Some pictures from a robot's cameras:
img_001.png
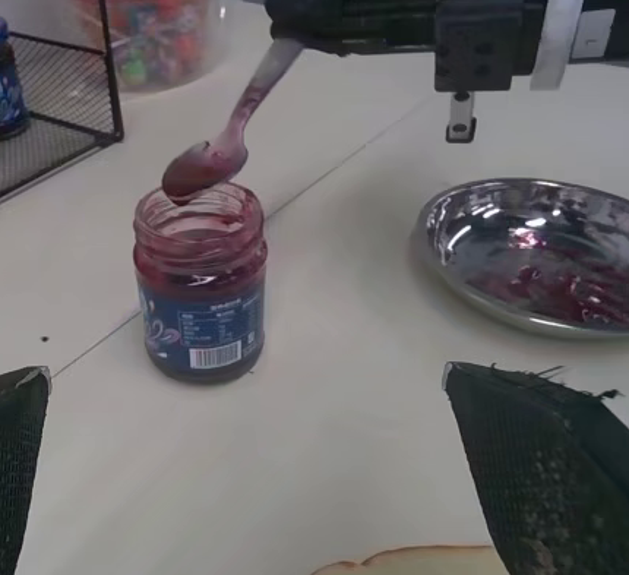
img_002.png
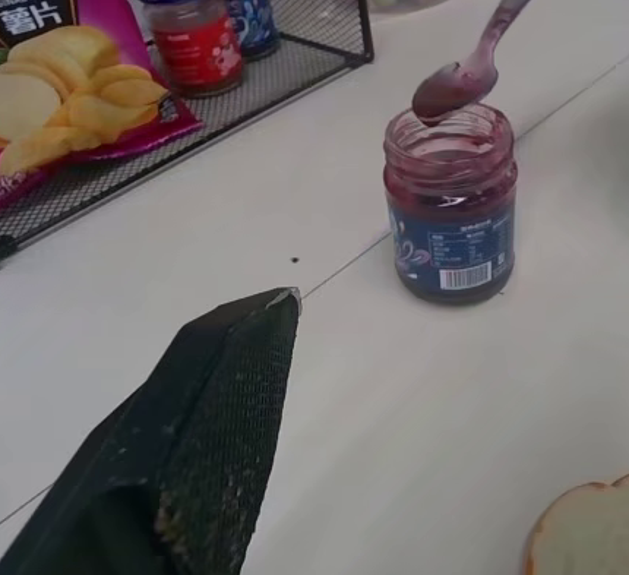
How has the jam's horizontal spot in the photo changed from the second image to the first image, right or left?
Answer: Left
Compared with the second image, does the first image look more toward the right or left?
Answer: Right
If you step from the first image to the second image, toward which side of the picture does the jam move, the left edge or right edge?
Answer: Right edge
